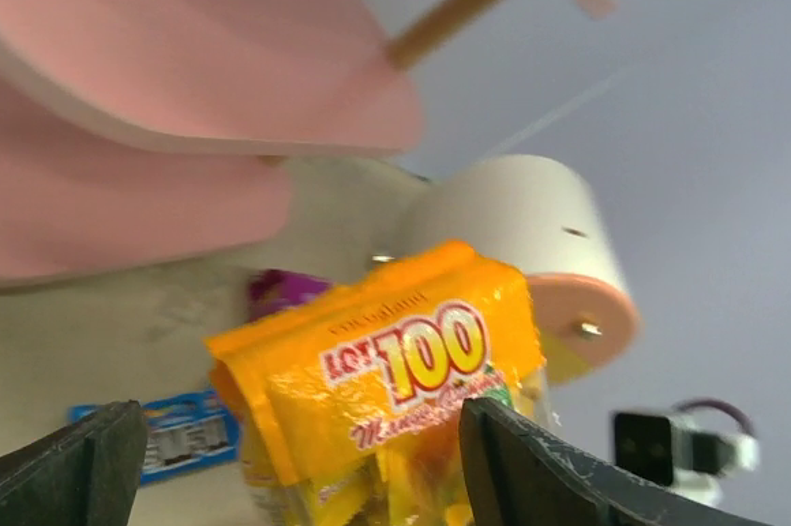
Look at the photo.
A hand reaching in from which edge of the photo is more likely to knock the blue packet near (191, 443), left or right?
left
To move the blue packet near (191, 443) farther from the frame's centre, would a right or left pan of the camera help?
right
